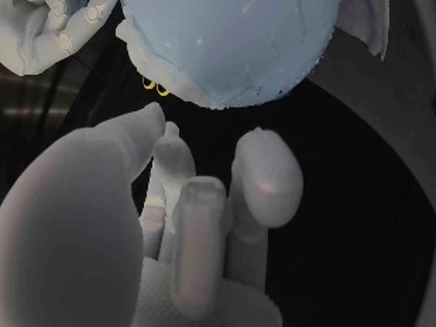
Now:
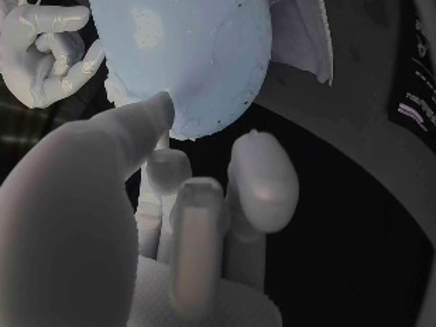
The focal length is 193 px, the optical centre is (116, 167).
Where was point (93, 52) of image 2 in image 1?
out of view
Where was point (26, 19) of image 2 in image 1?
out of view
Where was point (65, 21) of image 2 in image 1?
out of view
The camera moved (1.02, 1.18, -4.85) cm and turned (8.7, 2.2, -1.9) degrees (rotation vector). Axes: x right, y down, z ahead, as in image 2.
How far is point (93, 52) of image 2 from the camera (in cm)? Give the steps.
Same point in image 1: out of view, so can't triangulate
Estimated depth ≈ 18.7 cm
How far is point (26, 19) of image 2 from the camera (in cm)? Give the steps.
Same point in image 1: out of view, so can't triangulate
Estimated depth ≈ 16.1 cm
